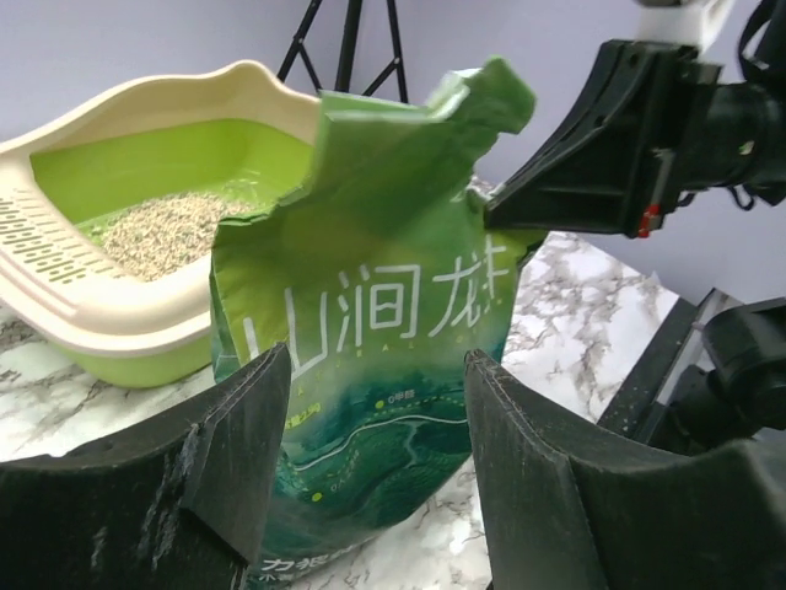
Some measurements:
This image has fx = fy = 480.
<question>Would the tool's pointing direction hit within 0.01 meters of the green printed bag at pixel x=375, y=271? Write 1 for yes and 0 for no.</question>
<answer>0</answer>
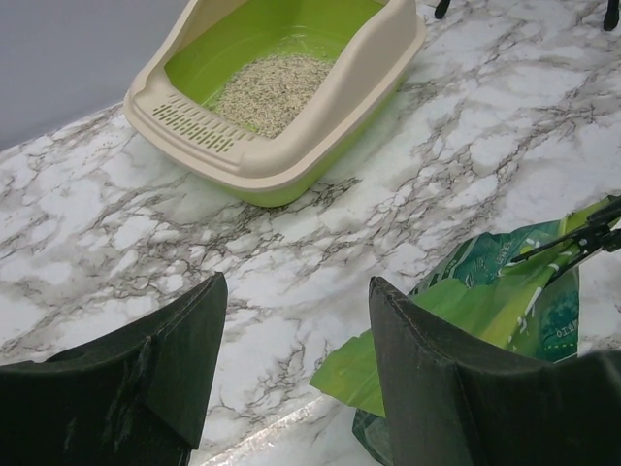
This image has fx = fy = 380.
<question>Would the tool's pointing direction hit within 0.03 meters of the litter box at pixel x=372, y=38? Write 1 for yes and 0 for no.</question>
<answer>0</answer>
